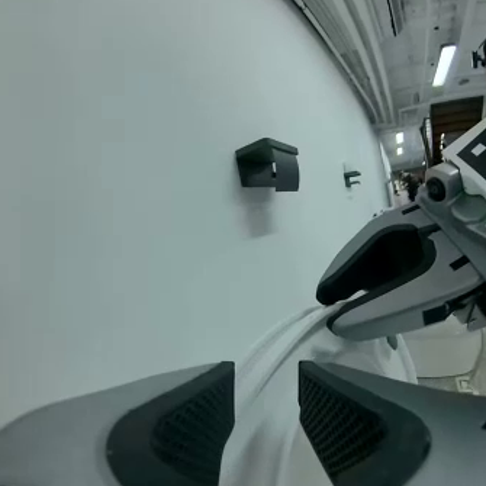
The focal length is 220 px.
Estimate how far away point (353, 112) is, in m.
2.152
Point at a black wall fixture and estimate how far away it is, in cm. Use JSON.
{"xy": [269, 164], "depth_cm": 52.4}
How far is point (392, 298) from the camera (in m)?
0.126
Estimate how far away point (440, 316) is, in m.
0.111
